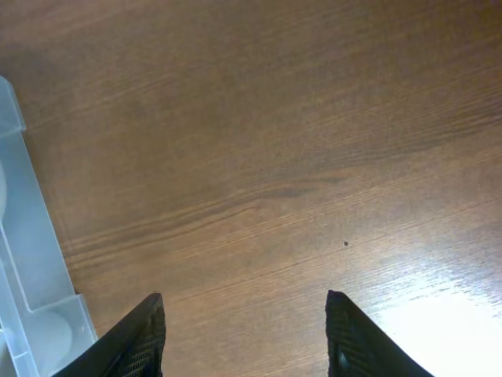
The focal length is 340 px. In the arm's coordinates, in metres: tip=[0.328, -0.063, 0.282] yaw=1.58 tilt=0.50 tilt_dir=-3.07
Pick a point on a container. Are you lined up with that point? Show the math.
Container: at (14, 296)
Spot straight below the gripper: (246, 235)
Offset right in the image ≈ -0.183 m
Offset up in the image ≈ -0.043 m
Image right, in the arm's axes = (cos(yaw), sin(yaw)) = (cos(1.58), sin(1.58)) = (-0.009, 1.000)
Image up, in the arm's axes = (-sin(yaw), cos(yaw)) = (-1.000, -0.009)
Move = offset right × image right + offset up × image up = -0.183 × (-0.009, 1.000) + (-0.043) × (-1.000, -0.009) = (0.045, -0.183) m
Goal = tip + move = (0.328, -0.063) + (0.045, -0.183) = (0.373, -0.246) m
Distance to move = √(0.045² + (-0.183)²) = 0.188 m
Lined up (within 0.02 m)? 0.188 ≥ 0.02, so no
